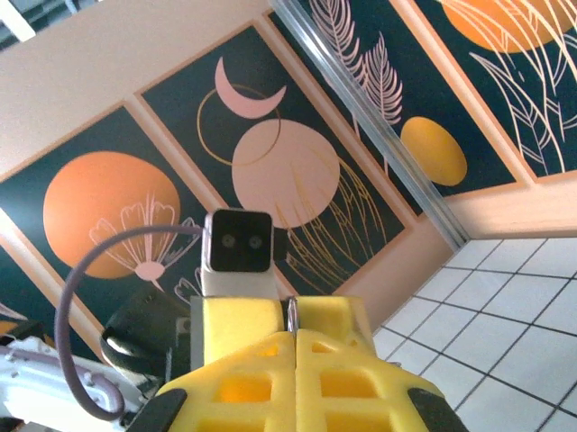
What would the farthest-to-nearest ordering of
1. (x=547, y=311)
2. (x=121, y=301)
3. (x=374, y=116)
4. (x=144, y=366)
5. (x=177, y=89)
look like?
(x=374, y=116), (x=177, y=89), (x=121, y=301), (x=547, y=311), (x=144, y=366)

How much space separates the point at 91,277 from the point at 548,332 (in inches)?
30.99

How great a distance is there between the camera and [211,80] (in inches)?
31.31

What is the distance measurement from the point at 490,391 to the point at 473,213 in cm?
45.3

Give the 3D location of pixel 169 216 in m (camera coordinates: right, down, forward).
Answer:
(-0.251, -0.007, 0.756)

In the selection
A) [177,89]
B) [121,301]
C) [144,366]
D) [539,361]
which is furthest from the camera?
[177,89]

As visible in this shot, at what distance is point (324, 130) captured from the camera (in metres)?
0.848

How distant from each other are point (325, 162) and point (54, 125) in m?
0.577

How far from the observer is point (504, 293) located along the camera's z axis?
0.598m

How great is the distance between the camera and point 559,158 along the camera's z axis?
558mm

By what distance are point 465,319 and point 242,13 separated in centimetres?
79.9

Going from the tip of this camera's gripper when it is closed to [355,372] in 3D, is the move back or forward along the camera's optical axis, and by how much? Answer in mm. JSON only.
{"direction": "back", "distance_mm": 23}

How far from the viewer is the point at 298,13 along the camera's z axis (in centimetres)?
82.3

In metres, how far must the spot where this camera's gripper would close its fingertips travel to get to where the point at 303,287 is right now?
0.719

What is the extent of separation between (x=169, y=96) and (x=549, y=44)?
2.225ft

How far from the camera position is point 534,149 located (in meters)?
0.585

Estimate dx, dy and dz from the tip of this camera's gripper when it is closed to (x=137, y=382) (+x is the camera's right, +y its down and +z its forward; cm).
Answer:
(-12.1, 9.4, 18.7)

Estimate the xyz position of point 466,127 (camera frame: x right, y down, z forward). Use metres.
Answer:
(0.337, -0.175, 0.667)

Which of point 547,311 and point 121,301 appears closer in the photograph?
point 547,311

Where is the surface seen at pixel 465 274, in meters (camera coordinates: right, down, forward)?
(0.365, 0.112, 0.729)

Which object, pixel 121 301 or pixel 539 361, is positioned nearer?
pixel 539 361

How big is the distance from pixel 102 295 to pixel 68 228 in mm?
152

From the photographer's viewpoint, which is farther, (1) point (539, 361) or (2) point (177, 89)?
(2) point (177, 89)

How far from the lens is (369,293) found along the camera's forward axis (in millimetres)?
840

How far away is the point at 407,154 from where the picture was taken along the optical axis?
855mm

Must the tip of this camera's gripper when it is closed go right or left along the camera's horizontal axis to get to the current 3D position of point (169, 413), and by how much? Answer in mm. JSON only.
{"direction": "left", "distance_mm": 21}

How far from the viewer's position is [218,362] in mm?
74
